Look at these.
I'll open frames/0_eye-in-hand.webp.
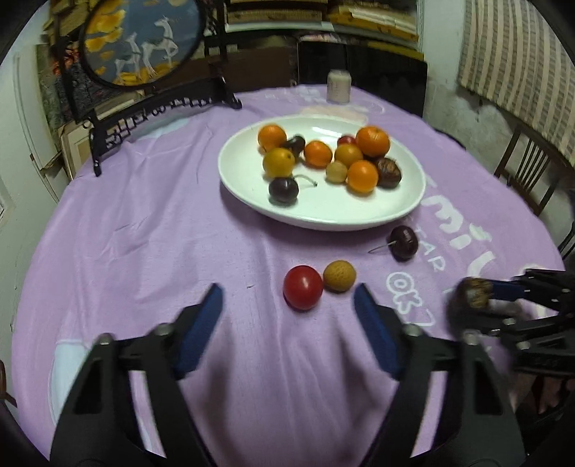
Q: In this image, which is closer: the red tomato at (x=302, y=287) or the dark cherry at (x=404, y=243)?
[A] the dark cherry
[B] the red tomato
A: [B]
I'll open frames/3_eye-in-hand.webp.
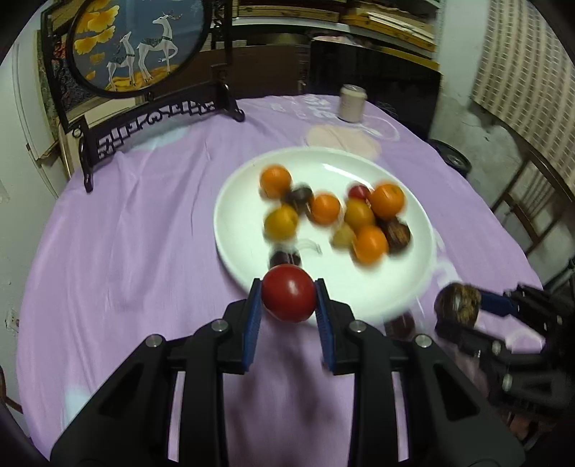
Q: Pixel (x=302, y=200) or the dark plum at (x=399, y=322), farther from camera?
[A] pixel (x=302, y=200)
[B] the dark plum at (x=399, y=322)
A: [A]
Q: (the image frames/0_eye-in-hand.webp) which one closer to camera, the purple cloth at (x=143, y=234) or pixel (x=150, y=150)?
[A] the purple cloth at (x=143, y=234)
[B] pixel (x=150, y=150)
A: [A]
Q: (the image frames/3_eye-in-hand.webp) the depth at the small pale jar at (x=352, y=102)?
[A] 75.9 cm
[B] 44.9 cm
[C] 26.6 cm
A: [B]
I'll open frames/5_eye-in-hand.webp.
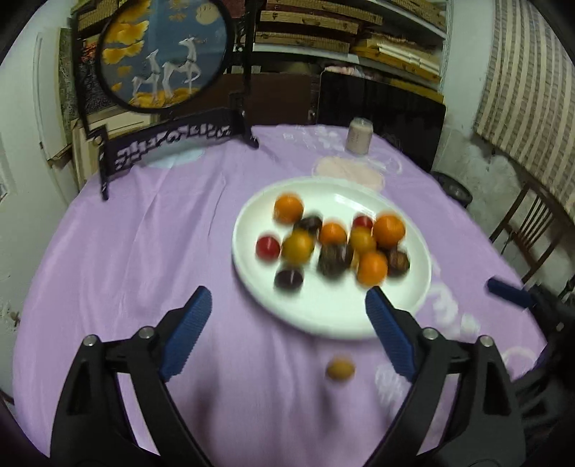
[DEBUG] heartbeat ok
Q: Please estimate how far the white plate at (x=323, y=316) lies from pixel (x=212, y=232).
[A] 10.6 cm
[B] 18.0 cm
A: [B]
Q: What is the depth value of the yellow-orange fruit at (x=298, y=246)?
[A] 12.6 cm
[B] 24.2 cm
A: [B]
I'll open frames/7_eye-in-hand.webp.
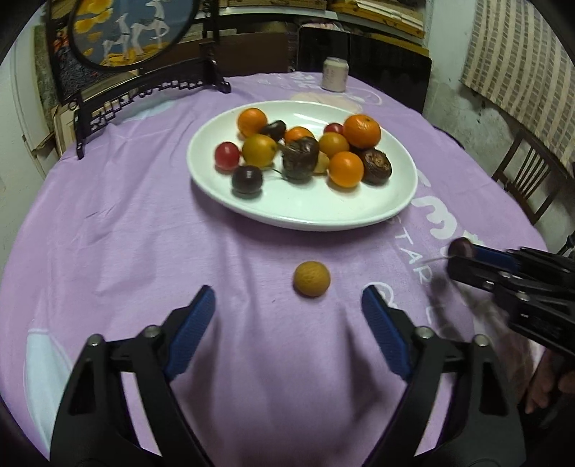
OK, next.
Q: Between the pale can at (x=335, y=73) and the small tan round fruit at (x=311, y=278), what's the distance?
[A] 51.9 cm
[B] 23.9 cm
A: [A]
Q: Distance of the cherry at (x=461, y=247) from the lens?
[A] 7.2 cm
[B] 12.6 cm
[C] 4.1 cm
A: [B]
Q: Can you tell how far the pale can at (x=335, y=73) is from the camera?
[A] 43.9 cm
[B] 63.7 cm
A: [A]
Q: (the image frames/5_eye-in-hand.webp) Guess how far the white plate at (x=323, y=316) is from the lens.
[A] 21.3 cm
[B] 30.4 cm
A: [A]
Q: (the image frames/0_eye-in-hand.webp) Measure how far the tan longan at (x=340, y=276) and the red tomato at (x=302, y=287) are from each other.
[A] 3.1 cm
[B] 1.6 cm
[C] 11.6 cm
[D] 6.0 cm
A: [A]
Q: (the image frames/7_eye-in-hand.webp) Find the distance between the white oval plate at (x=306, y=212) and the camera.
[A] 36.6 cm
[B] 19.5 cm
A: [B]
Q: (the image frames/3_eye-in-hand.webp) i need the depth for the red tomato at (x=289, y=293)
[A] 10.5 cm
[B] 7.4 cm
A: [A]
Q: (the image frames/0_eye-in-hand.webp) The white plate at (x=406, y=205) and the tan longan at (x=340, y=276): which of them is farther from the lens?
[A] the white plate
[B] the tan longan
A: [A]
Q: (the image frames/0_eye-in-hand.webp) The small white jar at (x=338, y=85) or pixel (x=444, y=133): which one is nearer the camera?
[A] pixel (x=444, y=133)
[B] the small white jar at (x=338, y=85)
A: [B]
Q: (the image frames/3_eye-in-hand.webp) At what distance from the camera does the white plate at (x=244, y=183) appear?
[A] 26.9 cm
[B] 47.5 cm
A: [A]
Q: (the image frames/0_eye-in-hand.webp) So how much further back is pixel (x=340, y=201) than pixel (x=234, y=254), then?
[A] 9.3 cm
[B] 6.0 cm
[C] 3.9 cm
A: [C]
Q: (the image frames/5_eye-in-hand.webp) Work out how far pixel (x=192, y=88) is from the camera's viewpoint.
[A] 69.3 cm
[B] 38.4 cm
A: [B]
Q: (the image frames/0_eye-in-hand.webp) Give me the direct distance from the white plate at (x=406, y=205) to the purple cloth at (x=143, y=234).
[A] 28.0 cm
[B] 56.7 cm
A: [A]
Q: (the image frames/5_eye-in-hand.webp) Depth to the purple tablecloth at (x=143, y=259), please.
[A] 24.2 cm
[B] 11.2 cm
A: [A]
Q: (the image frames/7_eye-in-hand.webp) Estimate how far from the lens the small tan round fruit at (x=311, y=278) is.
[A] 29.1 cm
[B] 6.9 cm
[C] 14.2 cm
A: [C]
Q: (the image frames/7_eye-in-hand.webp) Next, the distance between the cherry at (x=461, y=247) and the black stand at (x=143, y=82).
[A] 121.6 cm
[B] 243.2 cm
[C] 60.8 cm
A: [C]
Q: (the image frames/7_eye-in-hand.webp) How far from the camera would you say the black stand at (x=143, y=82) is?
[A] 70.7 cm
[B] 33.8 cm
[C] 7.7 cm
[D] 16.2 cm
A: [B]
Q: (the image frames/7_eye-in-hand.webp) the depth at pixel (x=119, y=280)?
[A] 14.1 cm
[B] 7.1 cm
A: [A]
